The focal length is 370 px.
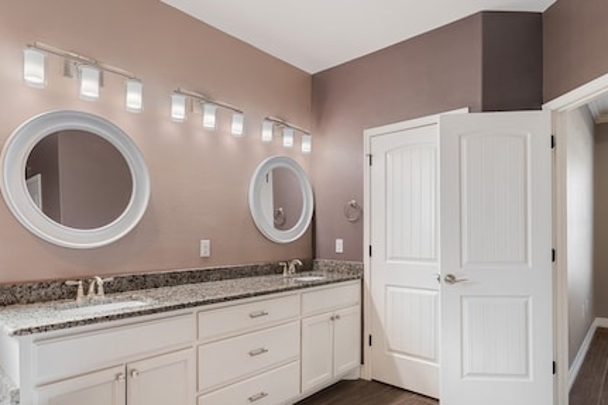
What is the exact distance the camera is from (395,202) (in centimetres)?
292

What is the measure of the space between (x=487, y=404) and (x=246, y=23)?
3051mm

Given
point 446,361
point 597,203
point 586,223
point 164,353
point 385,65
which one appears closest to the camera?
point 164,353

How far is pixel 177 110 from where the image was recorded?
7.86ft

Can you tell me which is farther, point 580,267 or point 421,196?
point 580,267

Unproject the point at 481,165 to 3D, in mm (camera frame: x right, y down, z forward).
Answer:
(1146, -226, 2478)

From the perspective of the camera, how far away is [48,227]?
6.02 ft

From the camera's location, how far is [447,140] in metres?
2.52

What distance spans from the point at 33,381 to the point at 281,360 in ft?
4.38

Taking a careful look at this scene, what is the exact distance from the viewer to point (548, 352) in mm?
2325

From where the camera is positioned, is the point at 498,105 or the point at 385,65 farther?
the point at 385,65

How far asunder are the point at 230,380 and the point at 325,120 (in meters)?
2.34

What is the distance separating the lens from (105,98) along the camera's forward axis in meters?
2.12

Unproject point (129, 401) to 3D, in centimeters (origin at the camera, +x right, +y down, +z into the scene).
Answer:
(-78, 89, 155)

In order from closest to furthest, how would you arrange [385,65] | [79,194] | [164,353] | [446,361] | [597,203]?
[164,353] < [79,194] < [446,361] < [385,65] < [597,203]

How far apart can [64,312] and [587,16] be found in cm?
316

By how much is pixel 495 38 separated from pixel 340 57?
1167 millimetres

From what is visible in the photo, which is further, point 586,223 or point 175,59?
point 586,223

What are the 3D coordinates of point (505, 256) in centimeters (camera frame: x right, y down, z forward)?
(129, 35, 242)

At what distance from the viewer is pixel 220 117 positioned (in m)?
2.75

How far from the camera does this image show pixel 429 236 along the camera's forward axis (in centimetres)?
272

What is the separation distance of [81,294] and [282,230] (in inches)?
63.4

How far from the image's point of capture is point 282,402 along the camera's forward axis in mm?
2250
